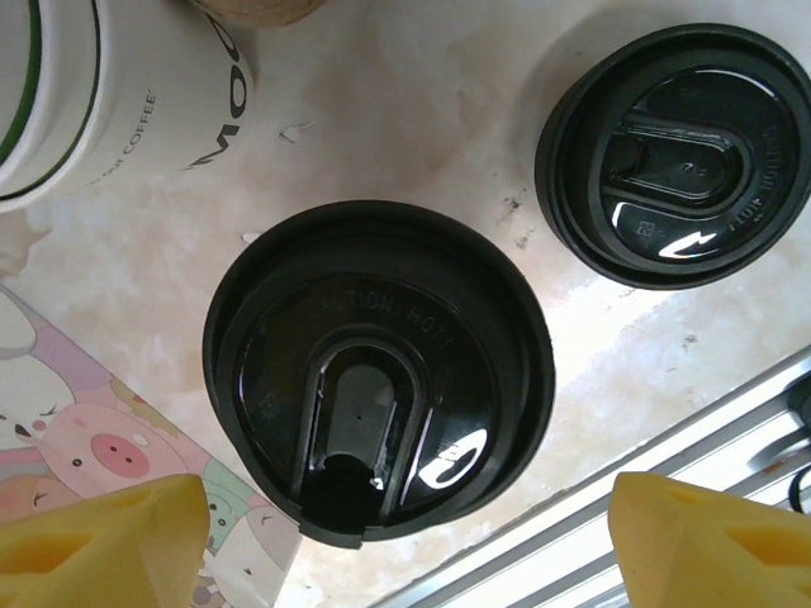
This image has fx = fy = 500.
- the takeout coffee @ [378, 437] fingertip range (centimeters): 2.2
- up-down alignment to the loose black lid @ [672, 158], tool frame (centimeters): 4.6 up
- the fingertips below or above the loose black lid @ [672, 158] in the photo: below
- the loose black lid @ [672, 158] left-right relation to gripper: right
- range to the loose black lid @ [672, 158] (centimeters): 16.2
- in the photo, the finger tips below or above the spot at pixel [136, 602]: above
